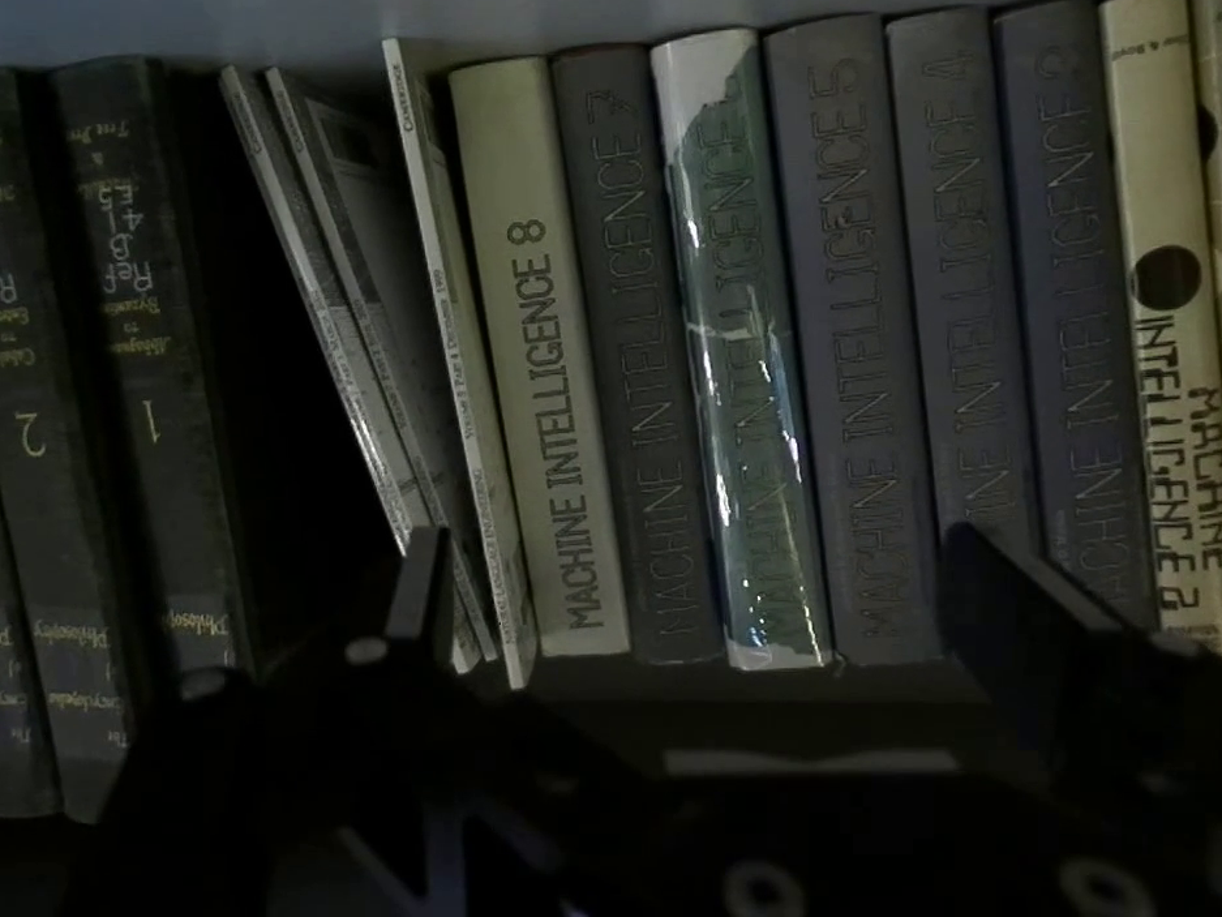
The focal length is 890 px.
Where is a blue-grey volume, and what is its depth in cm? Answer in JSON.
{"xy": [1073, 305], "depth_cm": 33.6}
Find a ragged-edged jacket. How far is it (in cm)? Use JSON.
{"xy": [740, 358], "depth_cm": 35.4}
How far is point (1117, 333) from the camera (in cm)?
33.7
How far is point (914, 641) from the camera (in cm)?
36.6
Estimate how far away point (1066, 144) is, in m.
0.33
